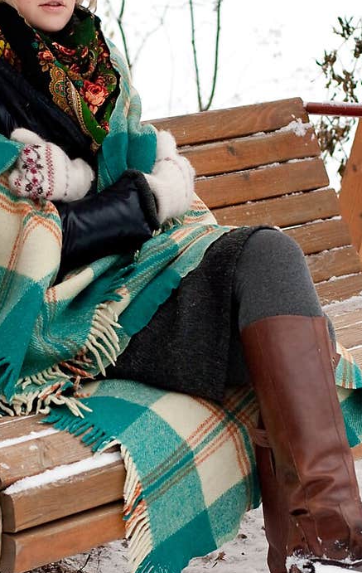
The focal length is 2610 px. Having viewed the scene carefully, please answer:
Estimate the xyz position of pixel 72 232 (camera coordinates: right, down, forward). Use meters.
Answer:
(-0.22, -0.11, 5.22)

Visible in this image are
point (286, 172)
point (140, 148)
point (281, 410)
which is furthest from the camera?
point (286, 172)

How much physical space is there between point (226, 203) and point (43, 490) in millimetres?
2803

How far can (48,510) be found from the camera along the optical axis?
4.38 m

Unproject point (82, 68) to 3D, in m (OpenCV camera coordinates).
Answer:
(-0.21, -0.47, 5.68)

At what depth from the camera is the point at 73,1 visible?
562 centimetres

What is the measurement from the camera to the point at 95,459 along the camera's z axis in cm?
458

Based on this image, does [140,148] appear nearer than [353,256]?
Yes

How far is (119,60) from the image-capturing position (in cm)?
587

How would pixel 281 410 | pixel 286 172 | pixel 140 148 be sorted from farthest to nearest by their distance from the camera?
pixel 286 172 > pixel 140 148 > pixel 281 410

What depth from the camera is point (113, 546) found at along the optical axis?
6.62 meters

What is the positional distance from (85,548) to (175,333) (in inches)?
24.2

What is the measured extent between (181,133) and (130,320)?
1846 millimetres

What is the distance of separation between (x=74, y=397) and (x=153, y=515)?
0.40 m

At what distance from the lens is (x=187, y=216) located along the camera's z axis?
5730mm

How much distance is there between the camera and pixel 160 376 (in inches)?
198

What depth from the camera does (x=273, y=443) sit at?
4.80 m

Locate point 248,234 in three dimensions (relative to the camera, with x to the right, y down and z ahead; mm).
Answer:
(130, -101, 5047)

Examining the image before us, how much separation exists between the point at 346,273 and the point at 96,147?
75.6 inches

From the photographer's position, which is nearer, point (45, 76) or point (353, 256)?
point (45, 76)

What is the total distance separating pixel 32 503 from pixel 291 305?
720 mm

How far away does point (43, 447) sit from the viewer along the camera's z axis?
179 inches
